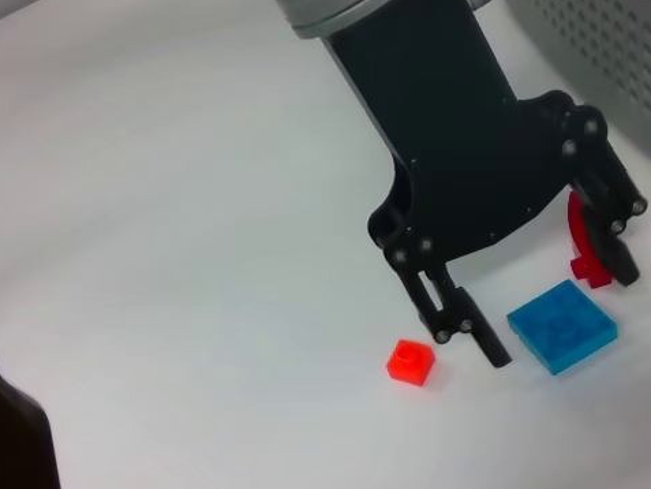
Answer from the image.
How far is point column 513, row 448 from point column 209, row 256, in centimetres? 20.2 centimetres
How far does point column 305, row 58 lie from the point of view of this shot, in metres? 0.545 metres
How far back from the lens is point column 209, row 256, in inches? 17.9 inches
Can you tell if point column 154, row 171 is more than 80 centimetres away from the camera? no
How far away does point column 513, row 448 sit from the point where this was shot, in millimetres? 327 millimetres
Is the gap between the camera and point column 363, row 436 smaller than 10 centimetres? no
